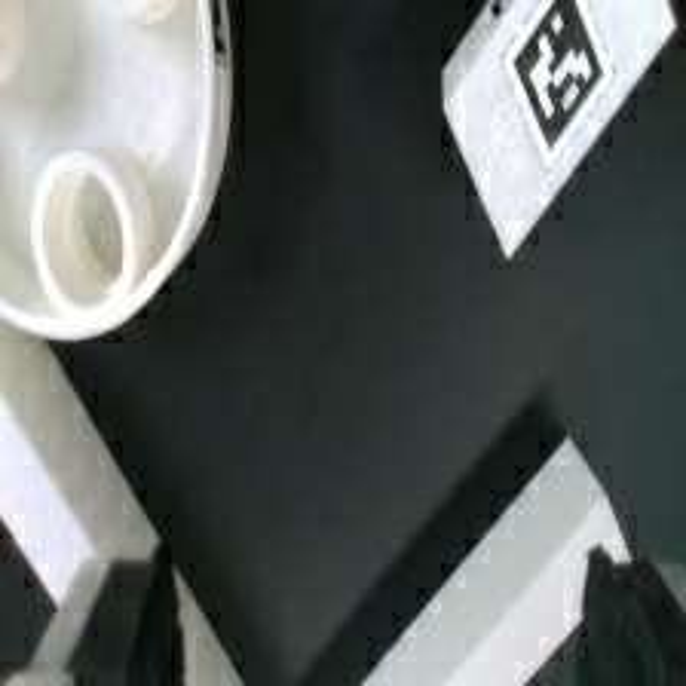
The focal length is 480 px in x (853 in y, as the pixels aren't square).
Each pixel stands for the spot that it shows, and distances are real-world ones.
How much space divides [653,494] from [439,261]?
114 mm

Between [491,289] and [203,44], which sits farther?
[491,289]

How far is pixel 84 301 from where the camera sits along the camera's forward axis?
6.33 inches

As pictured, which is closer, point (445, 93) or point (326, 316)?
point (445, 93)

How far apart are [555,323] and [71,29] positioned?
0.623ft

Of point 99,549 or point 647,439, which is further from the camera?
point 647,439

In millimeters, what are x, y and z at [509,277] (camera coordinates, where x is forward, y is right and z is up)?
(193, 65, 14)

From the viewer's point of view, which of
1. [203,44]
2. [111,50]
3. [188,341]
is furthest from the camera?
[188,341]

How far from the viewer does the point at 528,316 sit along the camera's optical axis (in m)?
0.196

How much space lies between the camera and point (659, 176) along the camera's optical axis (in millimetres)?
189

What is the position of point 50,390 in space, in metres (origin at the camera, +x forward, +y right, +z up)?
(0.183, -0.112, -0.011)

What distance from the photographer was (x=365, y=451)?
0.203 m

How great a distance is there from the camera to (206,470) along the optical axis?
201 mm

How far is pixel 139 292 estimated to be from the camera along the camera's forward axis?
156 millimetres

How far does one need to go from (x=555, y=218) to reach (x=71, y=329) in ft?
0.575

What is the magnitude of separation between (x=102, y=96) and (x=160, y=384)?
64 millimetres

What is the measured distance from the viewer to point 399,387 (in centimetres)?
19.9

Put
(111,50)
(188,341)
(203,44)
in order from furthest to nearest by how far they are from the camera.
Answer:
1. (188,341)
2. (111,50)
3. (203,44)

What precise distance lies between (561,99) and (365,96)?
0.067m

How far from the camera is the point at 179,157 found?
17.2 cm

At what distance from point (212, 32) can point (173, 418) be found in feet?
0.302

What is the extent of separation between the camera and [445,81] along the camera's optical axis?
168mm

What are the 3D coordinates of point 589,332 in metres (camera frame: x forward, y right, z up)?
(0.198, 0.099, 0.001)
